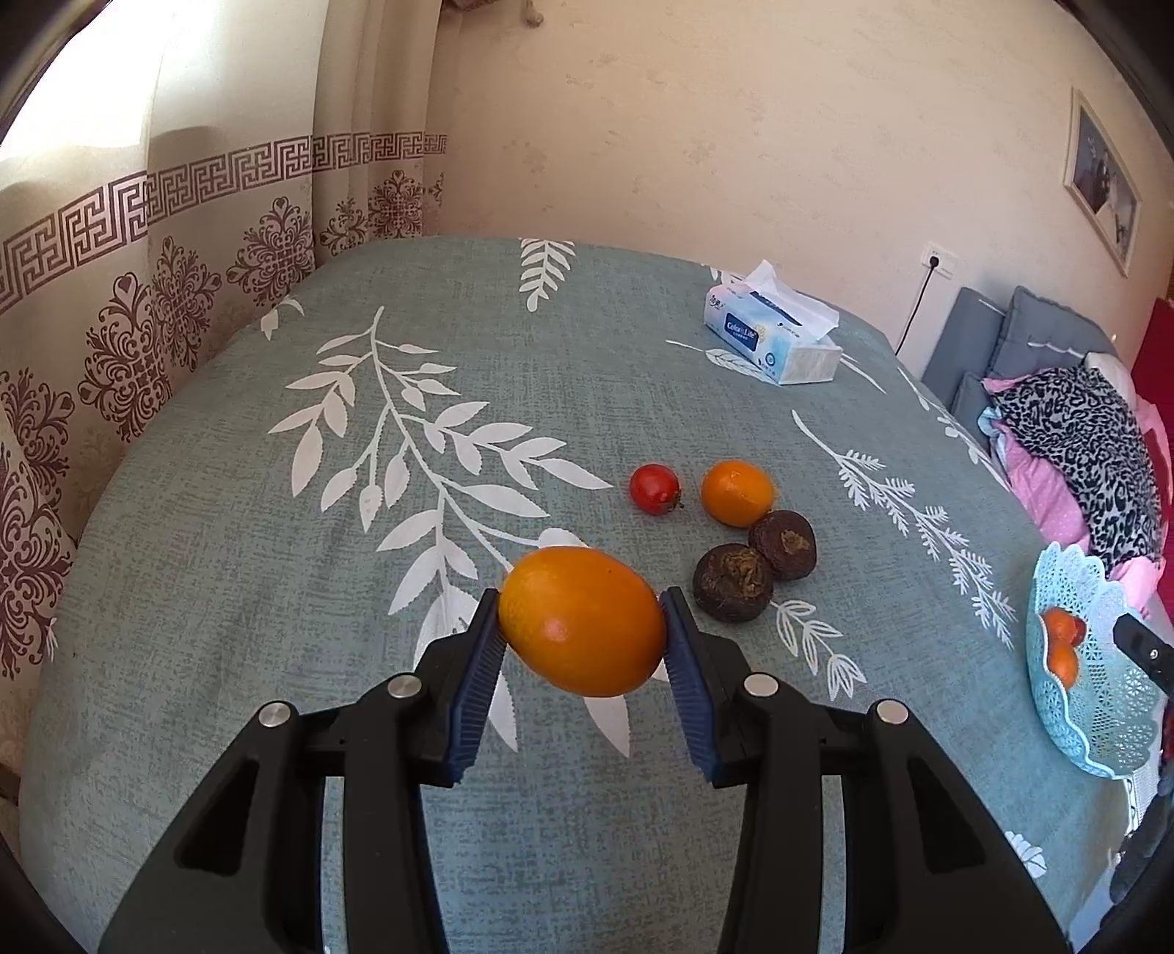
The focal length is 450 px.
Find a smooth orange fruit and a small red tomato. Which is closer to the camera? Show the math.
Smooth orange fruit: pixel (577, 614), depth ≈ 10.0 cm
Small red tomato: pixel (654, 485), depth ≈ 23.8 cm
Depths: 10.0 < 23.8
Answer: smooth orange fruit
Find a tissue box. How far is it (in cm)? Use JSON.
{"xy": [739, 316], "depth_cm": 40.0}
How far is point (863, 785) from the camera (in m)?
0.05
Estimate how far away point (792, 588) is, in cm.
22.3
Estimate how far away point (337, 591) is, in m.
0.18
